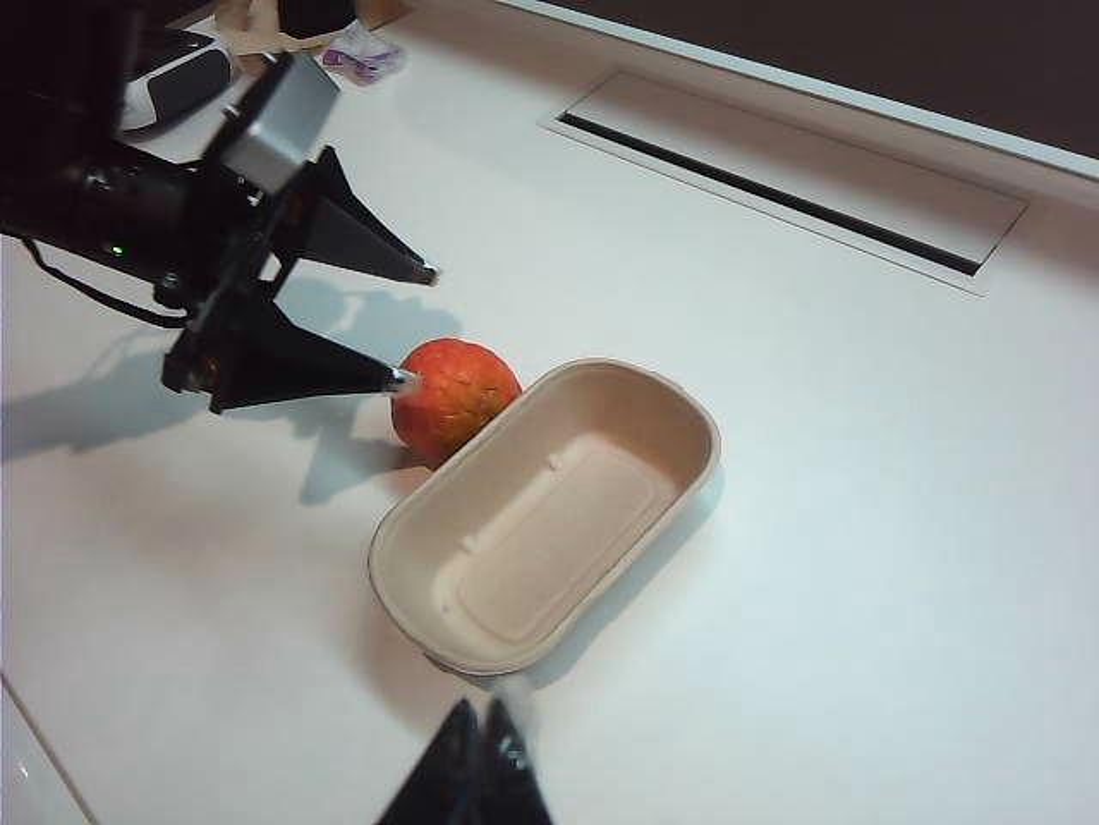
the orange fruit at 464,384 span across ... 68 mm.
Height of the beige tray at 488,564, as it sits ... 47 mm.
